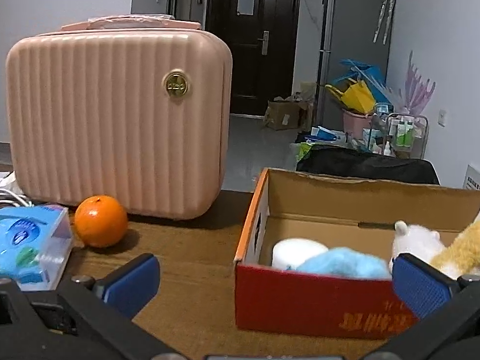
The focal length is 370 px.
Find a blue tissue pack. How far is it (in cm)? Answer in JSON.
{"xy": [22, 244], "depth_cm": 26.5}
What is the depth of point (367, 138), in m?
2.406
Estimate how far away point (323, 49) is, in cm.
284.1
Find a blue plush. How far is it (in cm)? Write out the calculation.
Pixel: (340, 262)
Edge pixels: (343, 276), (346, 247)
Span in pixels = √((346 - 343)² + (276 - 247)²) = 29 px
Actual span ≈ 2.2 cm
Distance from the camera = focal length × actual span / span in pixels = 370 × 2.2 / 29 = 28.1 cm
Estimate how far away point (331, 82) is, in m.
2.848
